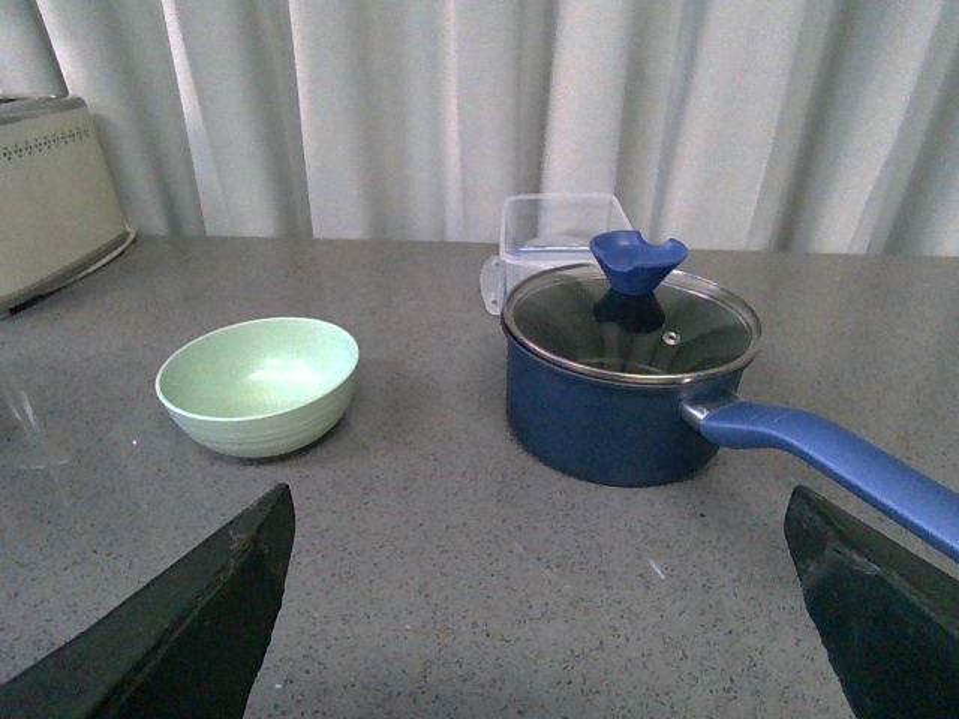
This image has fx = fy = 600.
Could you estimate how far the long handle at 914,501 is from the camera? Round it. Don't use digits. -> twenty-four centimetres
How far does the hand have to reach forward to get level with the green bowl at 258,388? Round it. Don't use digits. -> thirty-one centimetres
Figure out if the end effector must move up or down in its own image frame to point at the long handle at 914,501. -> down
How much do the fingers need to go left or right to get in line with the green bowl at 258,388? Round it. Don't use digits. -> left eighteen centimetres
How far to the left or right of where the gripper is pointing is the long handle at 914,501? Round it. Don't use digits. -> right seventeen centimetres
